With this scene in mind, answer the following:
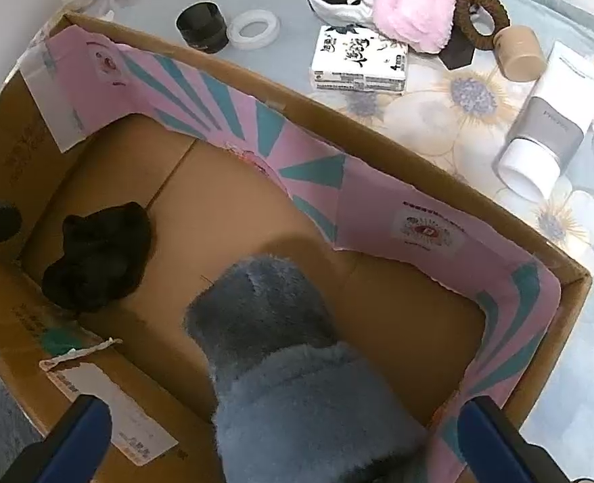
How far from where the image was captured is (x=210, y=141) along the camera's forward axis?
25.5 centimetres

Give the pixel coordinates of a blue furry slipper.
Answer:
(288, 403)

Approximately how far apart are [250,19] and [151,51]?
0.142 meters

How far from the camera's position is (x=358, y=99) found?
0.254 m

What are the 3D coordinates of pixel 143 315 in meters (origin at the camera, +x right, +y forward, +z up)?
(-0.098, 0.249, -0.046)

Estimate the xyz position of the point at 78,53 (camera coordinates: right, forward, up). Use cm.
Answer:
(-13.8, 22.1, 12.4)

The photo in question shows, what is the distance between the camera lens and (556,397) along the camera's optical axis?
182mm

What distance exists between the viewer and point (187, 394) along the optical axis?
22.9 centimetres

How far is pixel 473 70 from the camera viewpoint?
0.245 meters

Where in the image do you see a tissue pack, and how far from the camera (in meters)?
[359, 61], 0.243 meters

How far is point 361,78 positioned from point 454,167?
0.259 ft

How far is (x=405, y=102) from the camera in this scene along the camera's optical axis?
0.811 feet

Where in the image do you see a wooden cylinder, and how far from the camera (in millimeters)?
(518, 51), 229 millimeters

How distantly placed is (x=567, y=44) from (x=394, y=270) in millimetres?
223

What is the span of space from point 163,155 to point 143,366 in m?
0.144

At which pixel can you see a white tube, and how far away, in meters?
[552,119], 0.223 meters

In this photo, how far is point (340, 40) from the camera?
0.254m

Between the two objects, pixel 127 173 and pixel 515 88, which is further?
pixel 127 173

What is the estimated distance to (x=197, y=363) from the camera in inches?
9.17

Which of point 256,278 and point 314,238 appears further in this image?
point 314,238

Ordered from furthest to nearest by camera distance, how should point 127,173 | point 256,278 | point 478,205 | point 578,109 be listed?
point 127,173 → point 578,109 → point 256,278 → point 478,205
